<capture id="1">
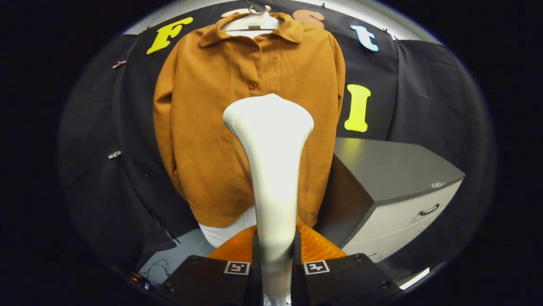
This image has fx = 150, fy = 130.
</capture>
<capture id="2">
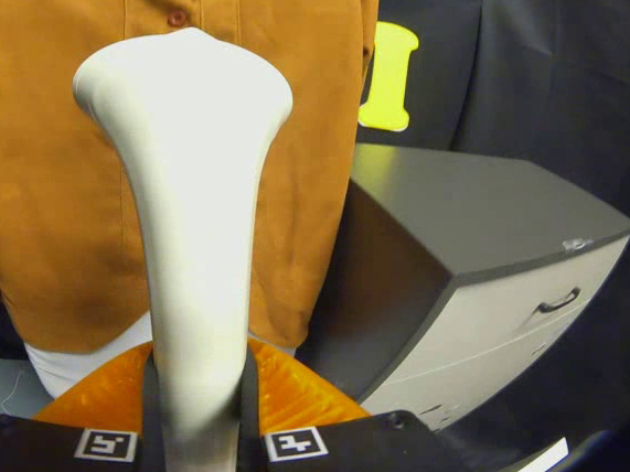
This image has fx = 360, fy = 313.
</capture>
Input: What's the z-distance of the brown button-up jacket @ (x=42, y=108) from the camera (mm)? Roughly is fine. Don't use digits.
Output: two hundred five millimetres
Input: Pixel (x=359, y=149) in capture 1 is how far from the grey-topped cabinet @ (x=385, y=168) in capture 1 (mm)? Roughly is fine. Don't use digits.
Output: one hundred fourteen millimetres
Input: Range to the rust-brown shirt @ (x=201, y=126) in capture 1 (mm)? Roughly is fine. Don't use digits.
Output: two hundred seventy-eight millimetres
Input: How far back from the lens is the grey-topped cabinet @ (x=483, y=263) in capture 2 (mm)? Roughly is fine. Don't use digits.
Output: two hundred fifty-three millimetres
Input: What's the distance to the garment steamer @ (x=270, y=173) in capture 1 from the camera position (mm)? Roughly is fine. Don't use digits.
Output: one hundred six millimetres
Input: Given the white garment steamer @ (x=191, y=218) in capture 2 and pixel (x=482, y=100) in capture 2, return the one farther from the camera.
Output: pixel (x=482, y=100) in capture 2
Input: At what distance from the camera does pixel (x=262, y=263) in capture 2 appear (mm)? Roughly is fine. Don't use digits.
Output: three hundred sixty-five millimetres
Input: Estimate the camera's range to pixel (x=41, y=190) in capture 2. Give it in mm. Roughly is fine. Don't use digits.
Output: two hundred thirty-three millimetres
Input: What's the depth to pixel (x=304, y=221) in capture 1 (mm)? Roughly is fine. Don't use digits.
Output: three hundred sixty-three millimetres
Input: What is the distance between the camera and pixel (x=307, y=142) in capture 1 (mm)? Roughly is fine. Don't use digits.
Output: three hundred twelve millimetres
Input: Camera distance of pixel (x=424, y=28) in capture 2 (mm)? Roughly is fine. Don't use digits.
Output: seven hundred eighty-seven millimetres
